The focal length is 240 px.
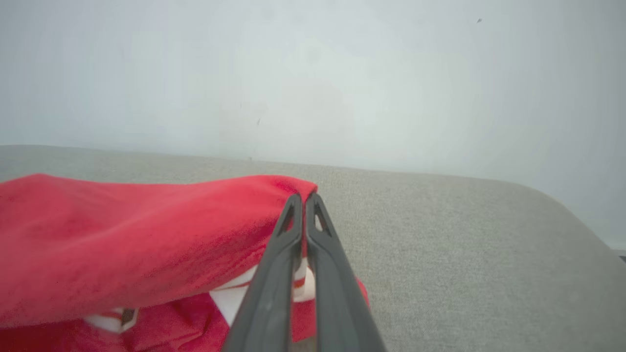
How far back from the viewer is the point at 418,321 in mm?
174

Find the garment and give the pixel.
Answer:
(147,234)

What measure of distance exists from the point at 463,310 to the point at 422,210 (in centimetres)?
12.0

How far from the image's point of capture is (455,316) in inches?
7.02

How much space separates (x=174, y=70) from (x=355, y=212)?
17.92 inches

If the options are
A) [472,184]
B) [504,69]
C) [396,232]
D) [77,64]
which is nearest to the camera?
[396,232]

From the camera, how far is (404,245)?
0.23m

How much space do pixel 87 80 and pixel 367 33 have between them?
57.8 cm

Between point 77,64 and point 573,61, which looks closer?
point 573,61

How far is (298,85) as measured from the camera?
0.45 m

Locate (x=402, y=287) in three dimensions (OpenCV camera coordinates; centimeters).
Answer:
(7.3, 7.7, 19.6)

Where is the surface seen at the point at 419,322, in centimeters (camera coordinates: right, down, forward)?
(7.8, 9.5, 17.4)

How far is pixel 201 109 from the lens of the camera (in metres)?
0.50

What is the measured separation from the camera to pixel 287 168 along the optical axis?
36.0 centimetres

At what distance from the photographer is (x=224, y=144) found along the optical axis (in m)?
0.54

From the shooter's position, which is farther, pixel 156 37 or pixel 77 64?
pixel 77 64

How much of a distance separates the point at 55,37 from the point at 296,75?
0.50 m

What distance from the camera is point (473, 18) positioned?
36.6 centimetres
